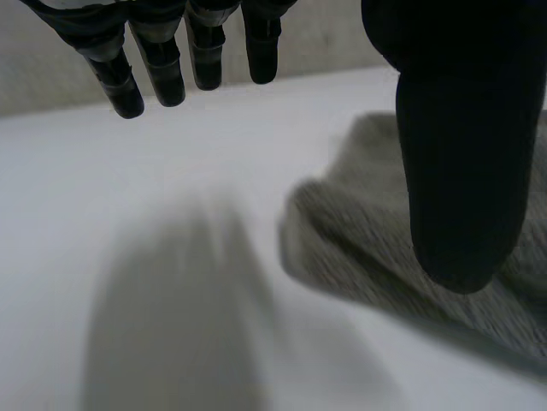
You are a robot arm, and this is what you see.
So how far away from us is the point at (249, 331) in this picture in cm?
Looks like 24.9 centimetres.
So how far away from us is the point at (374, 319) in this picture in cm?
Looks like 25.5 centimetres.
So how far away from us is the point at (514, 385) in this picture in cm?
Looks like 22.0 centimetres.
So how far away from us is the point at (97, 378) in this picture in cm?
Looks like 22.2 centimetres.
